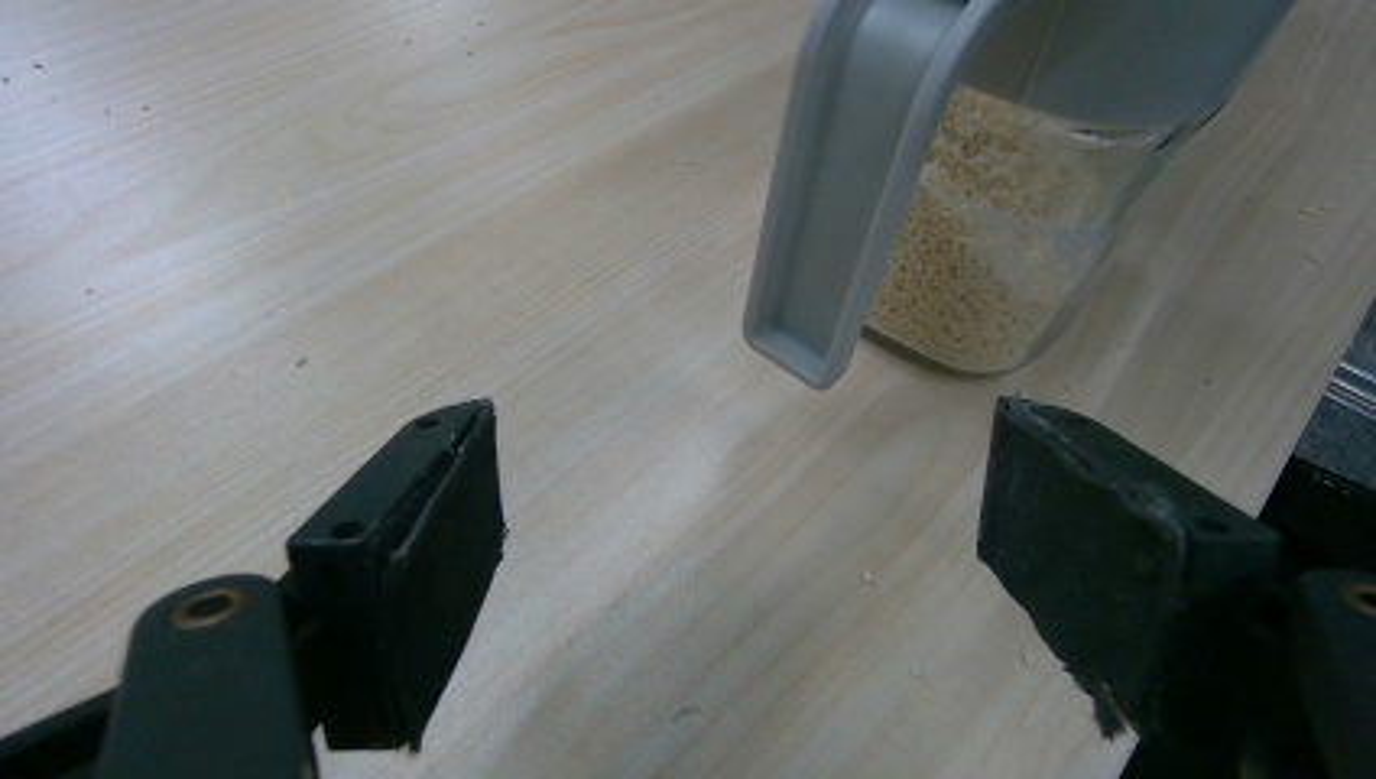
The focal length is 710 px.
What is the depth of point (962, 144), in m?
0.128
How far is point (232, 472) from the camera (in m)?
0.147
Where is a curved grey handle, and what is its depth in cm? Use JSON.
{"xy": [887, 47], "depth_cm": 9.8}
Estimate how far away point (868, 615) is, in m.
0.135
